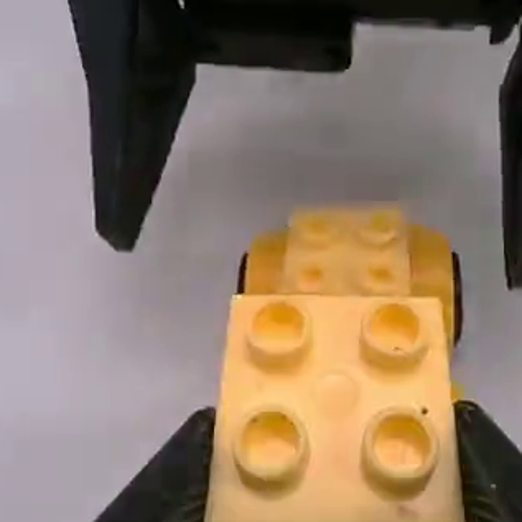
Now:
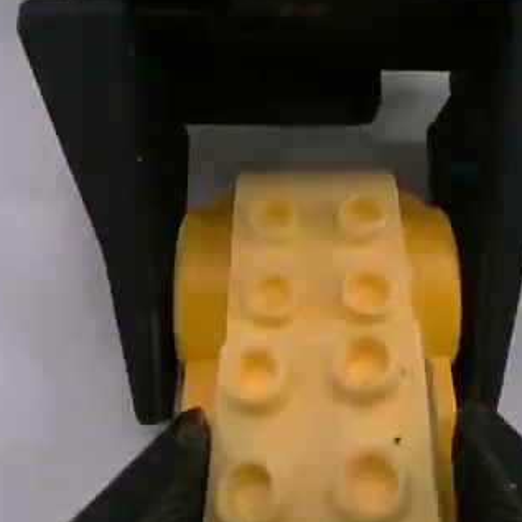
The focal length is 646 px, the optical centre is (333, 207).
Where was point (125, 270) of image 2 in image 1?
moved
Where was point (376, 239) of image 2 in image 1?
moved
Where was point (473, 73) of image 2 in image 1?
moved
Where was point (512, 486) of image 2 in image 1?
on the gripper
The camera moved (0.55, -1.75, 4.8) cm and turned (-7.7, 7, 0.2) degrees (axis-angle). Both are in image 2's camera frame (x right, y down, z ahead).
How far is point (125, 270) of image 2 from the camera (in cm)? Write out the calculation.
In image 1: it moved, so can't triangulate
Depth by eye ≈ 11.5 cm
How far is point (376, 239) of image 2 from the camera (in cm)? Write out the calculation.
In image 1: it moved, so can't triangulate
Depth by eye ≈ 11.8 cm
